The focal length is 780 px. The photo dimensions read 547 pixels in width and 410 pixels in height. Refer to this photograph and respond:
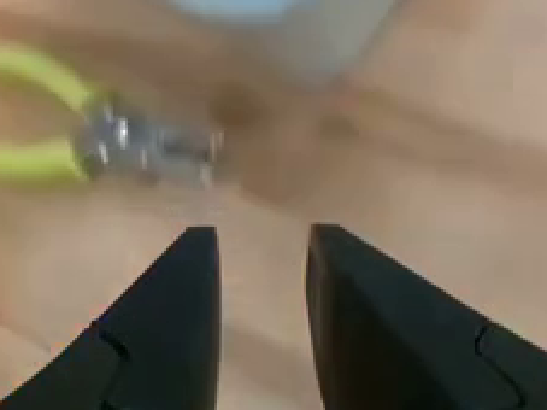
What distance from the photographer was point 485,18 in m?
0.305

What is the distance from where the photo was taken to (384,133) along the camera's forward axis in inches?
12.03

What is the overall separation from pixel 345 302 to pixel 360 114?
22.6cm

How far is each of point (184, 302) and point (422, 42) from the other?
0.816 feet

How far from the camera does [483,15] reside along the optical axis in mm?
306

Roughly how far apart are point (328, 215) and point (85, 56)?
0.137 m

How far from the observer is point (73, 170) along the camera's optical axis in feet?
1.071

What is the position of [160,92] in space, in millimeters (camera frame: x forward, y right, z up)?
(337, -49, 49)

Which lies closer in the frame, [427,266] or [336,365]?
[336,365]

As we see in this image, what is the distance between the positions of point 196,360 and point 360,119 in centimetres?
24.4

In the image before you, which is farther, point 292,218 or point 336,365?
point 292,218

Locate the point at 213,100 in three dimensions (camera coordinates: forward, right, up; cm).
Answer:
(32.9, -2.6, 4.4)

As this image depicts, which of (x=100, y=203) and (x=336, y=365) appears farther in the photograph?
(x=100, y=203)

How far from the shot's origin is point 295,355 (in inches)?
11.63

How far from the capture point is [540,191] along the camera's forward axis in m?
0.285

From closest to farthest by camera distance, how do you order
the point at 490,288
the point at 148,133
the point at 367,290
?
the point at 367,290, the point at 490,288, the point at 148,133

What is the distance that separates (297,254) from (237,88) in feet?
0.246

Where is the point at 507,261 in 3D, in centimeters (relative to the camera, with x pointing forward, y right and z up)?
(28.3, 8.0, -1.9)

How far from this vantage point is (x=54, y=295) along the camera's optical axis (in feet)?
1.077

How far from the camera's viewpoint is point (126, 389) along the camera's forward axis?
65mm

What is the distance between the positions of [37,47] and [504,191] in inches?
8.56

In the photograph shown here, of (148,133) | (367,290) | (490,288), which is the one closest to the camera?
(367,290)

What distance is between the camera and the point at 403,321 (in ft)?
0.262
